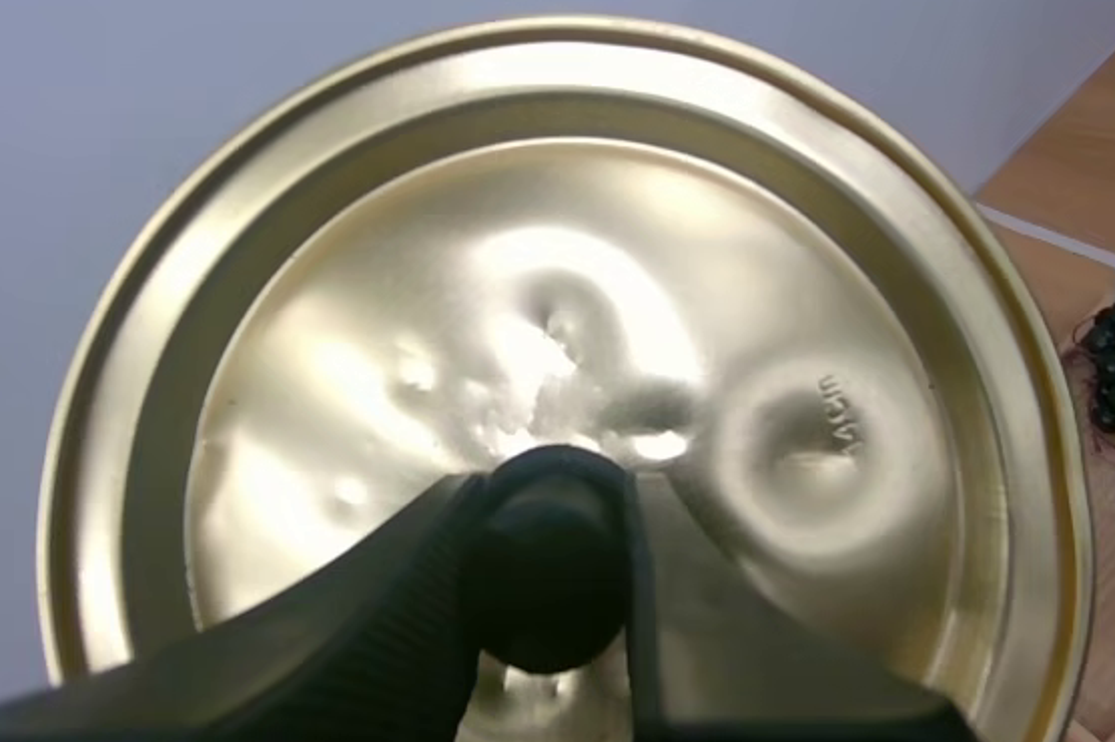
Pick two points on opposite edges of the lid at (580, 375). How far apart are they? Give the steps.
Actual size ≈ 16.6 cm
Edges: (92, 319), (1075, 432)
Apparent size = sqrt((1075 - 92)^2 + (432 - 319)^2) = 989 px
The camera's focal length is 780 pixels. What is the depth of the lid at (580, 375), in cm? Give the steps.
Depth = focal length * actual size / apparent size = 780 * 16.6 / 989 = 13.1 cm
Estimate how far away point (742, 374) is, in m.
0.137
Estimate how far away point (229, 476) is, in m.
0.142
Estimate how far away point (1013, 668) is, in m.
0.125
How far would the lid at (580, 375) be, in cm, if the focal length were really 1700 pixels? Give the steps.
Depth = focal length * actual size / apparent size = 1700 * 16.6 / 989 = 28.5 cm
